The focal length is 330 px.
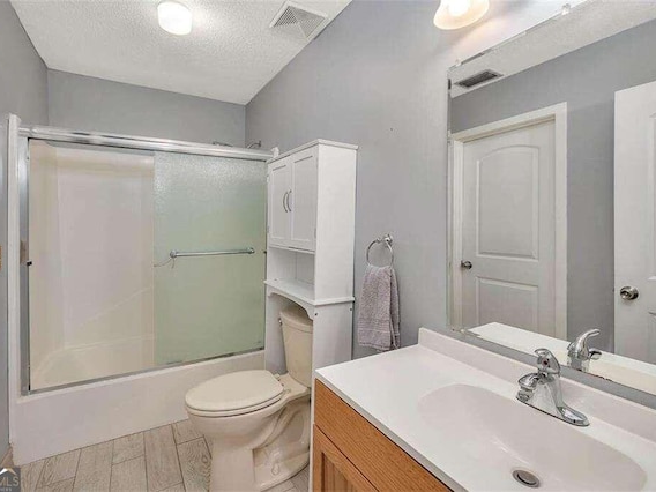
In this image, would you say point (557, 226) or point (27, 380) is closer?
point (557, 226)

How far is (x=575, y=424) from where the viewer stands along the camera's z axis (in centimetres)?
77

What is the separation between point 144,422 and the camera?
1.92 m

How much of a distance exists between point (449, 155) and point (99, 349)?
2.89 meters

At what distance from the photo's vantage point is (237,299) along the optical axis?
229 cm

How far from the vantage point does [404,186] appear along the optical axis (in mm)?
1364

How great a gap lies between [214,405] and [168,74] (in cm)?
233

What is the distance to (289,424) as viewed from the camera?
1.69 metres

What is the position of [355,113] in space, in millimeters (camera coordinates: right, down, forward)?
(131, -651, 1627)

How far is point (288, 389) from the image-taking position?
166 cm

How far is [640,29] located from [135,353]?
306cm

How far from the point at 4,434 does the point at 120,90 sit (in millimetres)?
2372

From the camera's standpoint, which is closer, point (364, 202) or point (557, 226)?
point (557, 226)

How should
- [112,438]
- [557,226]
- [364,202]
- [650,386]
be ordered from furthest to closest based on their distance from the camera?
[112,438], [364,202], [557,226], [650,386]

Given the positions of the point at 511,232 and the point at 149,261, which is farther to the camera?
the point at 149,261

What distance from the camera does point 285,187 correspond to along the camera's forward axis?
182 cm

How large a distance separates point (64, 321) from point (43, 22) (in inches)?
79.2

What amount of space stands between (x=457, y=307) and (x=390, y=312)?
29 centimetres

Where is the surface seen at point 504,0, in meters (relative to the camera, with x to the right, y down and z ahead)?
(0.54, -0.75, 1.03)

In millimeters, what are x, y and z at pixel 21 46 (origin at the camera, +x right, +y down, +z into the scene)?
(-1673, -1085, 1734)

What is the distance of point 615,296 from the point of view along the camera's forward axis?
0.83 m

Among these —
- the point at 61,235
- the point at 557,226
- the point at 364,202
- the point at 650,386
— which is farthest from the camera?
the point at 61,235

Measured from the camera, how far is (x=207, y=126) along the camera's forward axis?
9.51 ft
